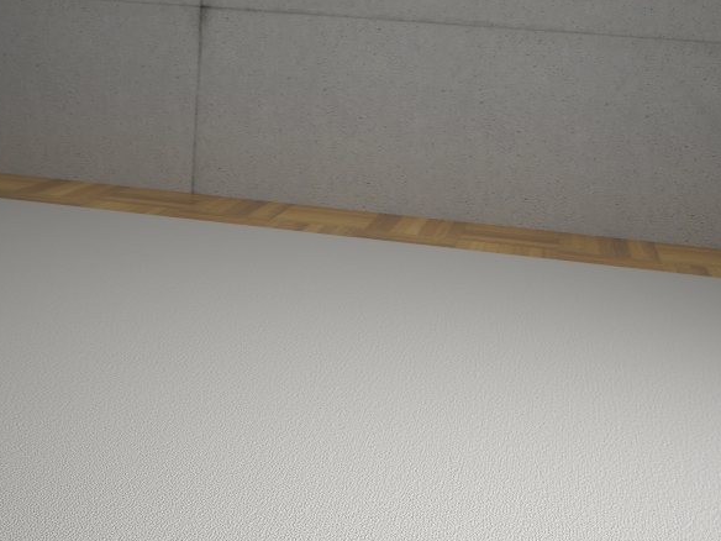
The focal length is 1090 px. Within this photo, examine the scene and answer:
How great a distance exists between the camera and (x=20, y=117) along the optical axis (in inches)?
255

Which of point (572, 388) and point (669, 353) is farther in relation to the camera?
point (669, 353)

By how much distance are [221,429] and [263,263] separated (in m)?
1.89

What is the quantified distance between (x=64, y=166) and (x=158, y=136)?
63cm

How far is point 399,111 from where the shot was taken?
6045 millimetres

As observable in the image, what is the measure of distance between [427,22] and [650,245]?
1.69 meters

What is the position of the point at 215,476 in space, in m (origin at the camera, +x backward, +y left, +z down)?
(-2.73, 0.35, 0.50)

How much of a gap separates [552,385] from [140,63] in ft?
12.0

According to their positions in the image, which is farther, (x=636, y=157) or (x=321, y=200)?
(x=321, y=200)

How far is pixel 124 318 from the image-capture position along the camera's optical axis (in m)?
3.92

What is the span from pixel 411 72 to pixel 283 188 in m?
1.00

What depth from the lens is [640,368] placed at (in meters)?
3.80

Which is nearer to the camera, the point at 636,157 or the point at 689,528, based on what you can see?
the point at 689,528

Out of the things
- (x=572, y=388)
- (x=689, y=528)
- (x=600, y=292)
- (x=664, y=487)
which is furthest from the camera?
(x=600, y=292)

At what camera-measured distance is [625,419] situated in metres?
3.32

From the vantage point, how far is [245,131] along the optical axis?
6.24 meters

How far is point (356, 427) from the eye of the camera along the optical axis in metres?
3.10

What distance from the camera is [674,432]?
3.24 m

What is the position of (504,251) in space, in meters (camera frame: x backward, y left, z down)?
(-5.45, -0.71, -0.10)

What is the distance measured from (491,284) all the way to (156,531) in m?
2.59

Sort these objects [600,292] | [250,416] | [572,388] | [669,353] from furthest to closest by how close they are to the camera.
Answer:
1. [600,292]
2. [669,353]
3. [572,388]
4. [250,416]

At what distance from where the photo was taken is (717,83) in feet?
18.7

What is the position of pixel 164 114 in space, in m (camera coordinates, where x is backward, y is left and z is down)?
(-6.31, 1.15, -0.91)
